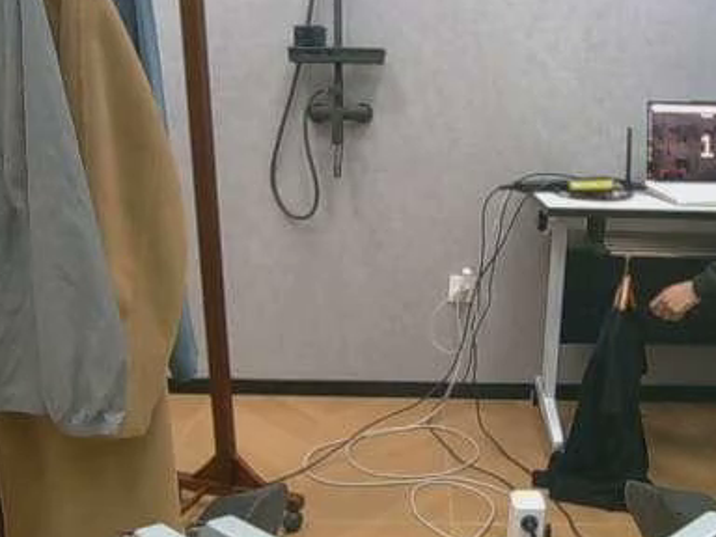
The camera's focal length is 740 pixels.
Input: is the camera less than 12 ft away from the black garment at (603, 411)
(Y/N)
Output: Y.
Input: Determine the distance from the black garment at (603, 411) to the spot at pixel (265, 263). Use feet.
Output: 3.9 ft.
Input: How far away from the viewer does the spot at pixel (286, 51) sit? Use feet.
Output: 7.5 ft.
Input: Which is at less depth: the spot at pixel (112, 55) or the spot at pixel (556, 105)?
Output: The spot at pixel (112, 55).
Input: i need the depth for the spot at pixel (10, 478)
Use feet.
Output: 3.6 ft.
Input: Where along the depth axis is the spot at pixel (248, 41), counting from the camera? Use feet.
Output: 7.5 ft.
Input: I'd like to know the distance between the spot at pixel (112, 55) and the spot at pixel (248, 41). Use feet.
Output: 4.7 ft.
